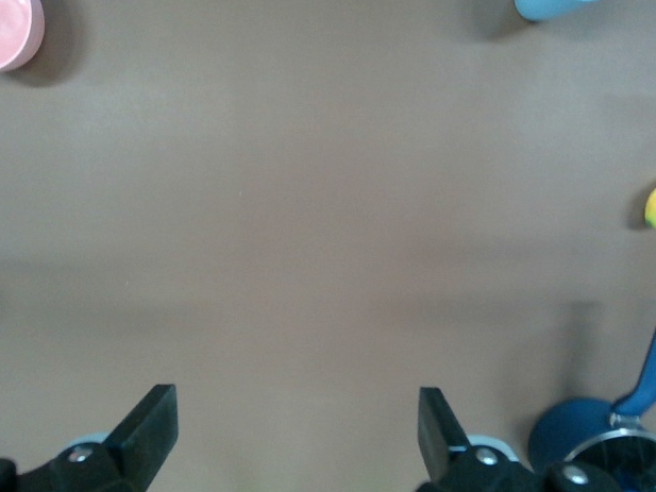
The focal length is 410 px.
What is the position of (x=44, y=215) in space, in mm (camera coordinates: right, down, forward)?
(-372, -40, 536)

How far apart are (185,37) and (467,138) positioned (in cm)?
36.2

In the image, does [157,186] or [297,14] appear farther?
[157,186]

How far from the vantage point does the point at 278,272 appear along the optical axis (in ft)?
1.80

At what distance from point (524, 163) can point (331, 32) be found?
287 mm

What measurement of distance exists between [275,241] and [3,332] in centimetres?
40.8

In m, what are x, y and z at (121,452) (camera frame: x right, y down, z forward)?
(-0.057, 0.057, 0.112)

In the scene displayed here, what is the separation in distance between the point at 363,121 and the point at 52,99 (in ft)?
1.26

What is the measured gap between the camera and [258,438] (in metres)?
0.61

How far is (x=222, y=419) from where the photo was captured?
0.60m

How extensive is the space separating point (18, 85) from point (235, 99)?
0.27m

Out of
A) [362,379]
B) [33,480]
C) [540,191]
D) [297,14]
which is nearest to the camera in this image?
[33,480]

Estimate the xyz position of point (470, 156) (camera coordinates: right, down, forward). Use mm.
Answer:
(179, -112, 514)

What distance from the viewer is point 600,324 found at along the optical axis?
0.56 metres

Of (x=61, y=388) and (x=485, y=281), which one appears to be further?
(x=61, y=388)

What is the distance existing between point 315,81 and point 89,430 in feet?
1.95

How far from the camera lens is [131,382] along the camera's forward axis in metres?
0.59

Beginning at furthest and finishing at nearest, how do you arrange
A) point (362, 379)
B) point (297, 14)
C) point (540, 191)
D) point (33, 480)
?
point (362, 379), point (540, 191), point (297, 14), point (33, 480)

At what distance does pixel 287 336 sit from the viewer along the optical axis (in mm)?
570

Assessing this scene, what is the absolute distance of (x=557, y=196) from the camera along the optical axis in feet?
1.72

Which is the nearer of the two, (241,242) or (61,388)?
(241,242)

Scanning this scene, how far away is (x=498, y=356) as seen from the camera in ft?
1.88

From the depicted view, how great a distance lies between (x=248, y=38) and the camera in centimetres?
48.7
